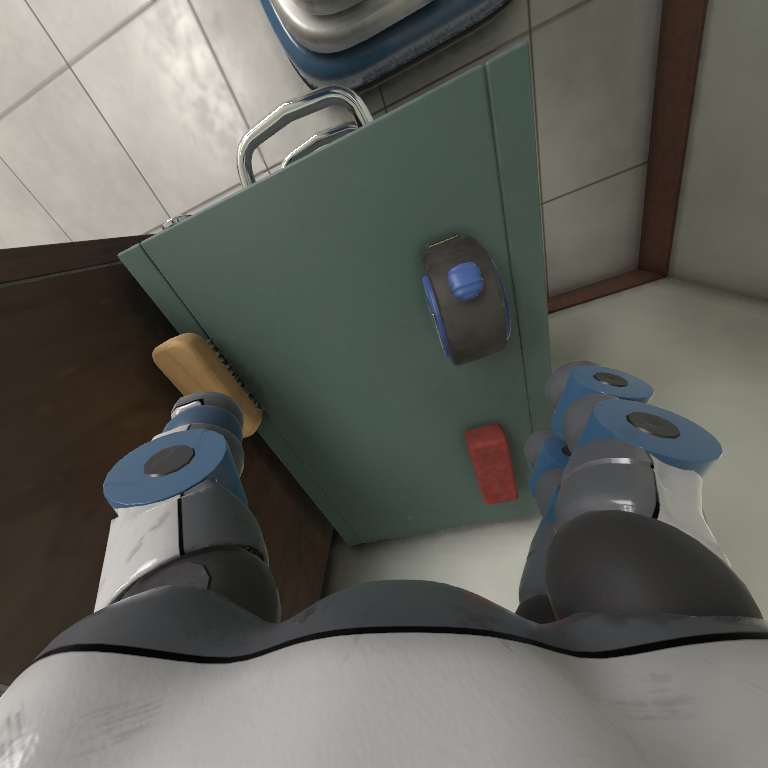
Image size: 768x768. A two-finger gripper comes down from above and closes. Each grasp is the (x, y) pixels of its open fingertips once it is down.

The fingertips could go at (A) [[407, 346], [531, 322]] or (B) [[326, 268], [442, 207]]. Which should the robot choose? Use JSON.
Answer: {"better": "A", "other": "misses"}

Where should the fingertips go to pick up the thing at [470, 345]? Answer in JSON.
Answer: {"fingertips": [[413, 317], [514, 282]]}

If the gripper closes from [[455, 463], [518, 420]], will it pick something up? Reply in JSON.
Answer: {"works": true}

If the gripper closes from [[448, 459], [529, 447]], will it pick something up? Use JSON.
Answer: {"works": true}

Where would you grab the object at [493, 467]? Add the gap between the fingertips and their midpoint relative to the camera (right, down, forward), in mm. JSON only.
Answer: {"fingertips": [[461, 465], [518, 453]], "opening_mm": 56, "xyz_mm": [107, 77, 282]}

